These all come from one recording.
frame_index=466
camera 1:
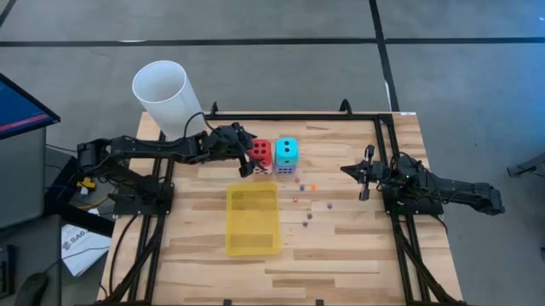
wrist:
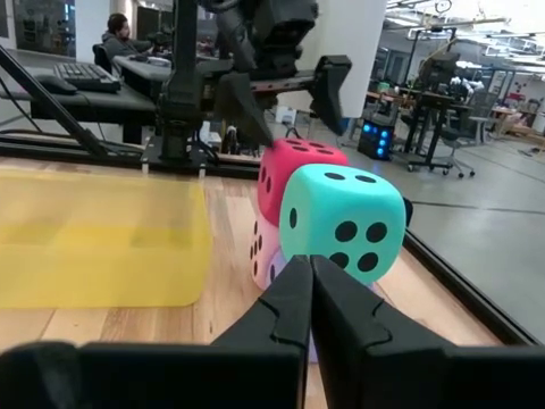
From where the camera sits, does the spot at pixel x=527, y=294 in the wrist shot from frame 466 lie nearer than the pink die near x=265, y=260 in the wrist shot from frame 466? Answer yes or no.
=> no
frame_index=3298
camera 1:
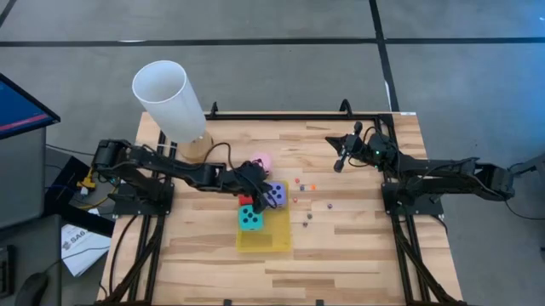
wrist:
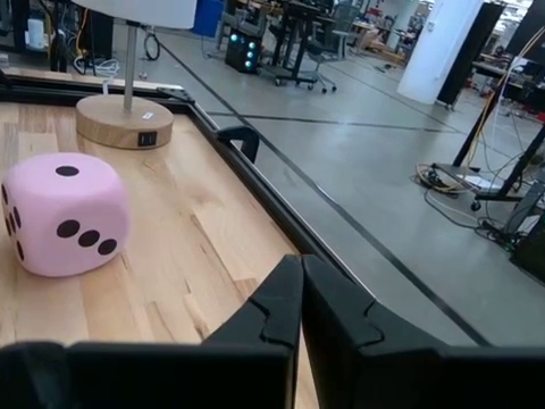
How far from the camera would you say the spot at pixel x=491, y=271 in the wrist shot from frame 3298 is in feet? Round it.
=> 7
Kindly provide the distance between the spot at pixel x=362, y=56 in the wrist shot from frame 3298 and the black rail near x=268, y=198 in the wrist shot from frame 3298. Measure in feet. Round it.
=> 20
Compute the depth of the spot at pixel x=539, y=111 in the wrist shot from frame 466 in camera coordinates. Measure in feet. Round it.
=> 16
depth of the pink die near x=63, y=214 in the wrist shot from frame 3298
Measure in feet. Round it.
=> 1
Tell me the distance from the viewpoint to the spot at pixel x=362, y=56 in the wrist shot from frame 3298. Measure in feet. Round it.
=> 20
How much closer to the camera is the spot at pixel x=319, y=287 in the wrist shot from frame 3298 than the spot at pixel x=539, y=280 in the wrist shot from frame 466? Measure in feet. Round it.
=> 7
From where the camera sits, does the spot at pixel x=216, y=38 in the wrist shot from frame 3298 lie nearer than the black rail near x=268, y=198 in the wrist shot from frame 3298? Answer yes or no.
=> no
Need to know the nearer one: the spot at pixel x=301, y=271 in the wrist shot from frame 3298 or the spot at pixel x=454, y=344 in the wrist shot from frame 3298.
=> spot at pixel x=301, y=271 in the wrist shot from frame 3298
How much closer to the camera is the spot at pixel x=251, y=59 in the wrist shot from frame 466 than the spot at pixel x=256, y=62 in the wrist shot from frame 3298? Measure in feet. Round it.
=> 14
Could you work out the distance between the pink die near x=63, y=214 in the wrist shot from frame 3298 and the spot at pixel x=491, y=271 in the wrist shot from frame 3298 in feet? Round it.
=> 8
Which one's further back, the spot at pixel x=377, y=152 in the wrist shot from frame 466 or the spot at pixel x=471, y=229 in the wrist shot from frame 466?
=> spot at pixel x=377, y=152 in the wrist shot from frame 466
